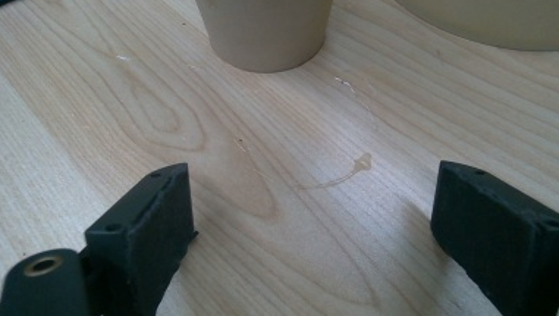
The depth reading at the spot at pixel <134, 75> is 13.5 cm.
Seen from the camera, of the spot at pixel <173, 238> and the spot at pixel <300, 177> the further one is the spot at pixel <300, 177>.
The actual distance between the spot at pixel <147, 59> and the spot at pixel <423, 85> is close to 11.9 cm.
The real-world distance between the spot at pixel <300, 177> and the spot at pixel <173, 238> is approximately 5.2 cm.
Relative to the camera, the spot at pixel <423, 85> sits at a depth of 13.1 cm.
